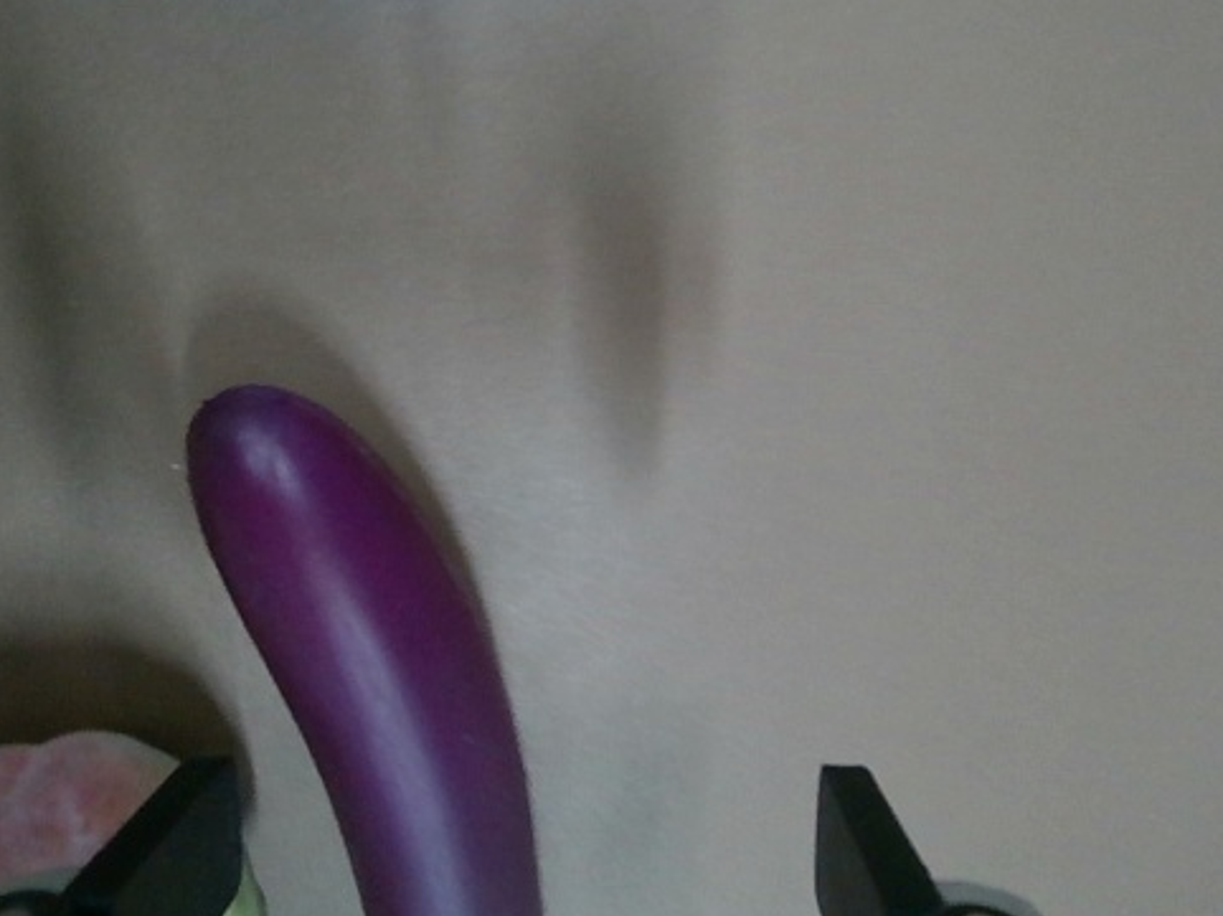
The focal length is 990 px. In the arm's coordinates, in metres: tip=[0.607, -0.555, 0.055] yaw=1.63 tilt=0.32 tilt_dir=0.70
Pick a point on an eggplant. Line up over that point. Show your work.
Eggplant: pixel (381, 693)
Spot straight below the gripper: (499, 677)
Offset right in the picture ~ -0.023 m
Offset up in the picture ~ 0.009 m
Picture right, in the arm's axes = (cos(yaw), sin(yaw)) = (cos(1.63), sin(1.63)) = (-0.059, 0.998)
Picture up, in the arm's axes = (-sin(yaw), cos(yaw)) = (-0.998, -0.059)
Move = offset right * picture right + offset up * picture up = -0.023 * (-0.059, 0.998) + 0.009 * (-0.998, -0.059) = (-0.008, -0.023) m
Target = tip + move = (0.607, -0.555) + (-0.008, -0.023) = (0.599, -0.578) m
Distance to move = sqrt((-0.008)**2 + (-0.023)**2) = 0.024 m
Lined up to begin with (within 0.02 m)? 0.024 >= 0.02, so no
